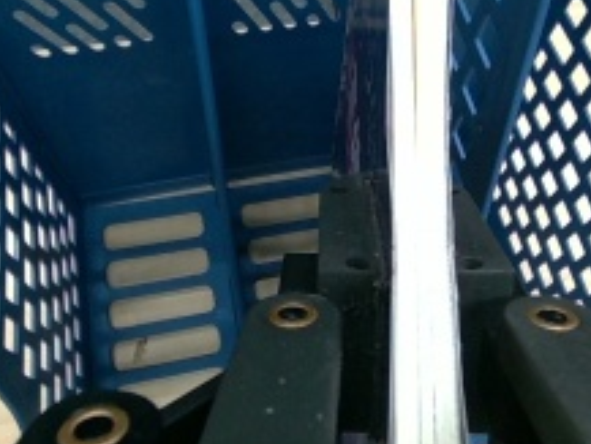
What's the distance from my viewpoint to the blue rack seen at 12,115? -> approximately 26.2 centimeters
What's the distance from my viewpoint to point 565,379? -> approximately 6.2 centimeters
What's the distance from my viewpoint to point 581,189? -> approximately 27.0 centimeters
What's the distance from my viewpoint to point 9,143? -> approximately 25.3 centimeters
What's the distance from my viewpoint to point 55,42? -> approximately 24.7 centimeters
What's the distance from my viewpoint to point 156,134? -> approximately 32.3 centimeters
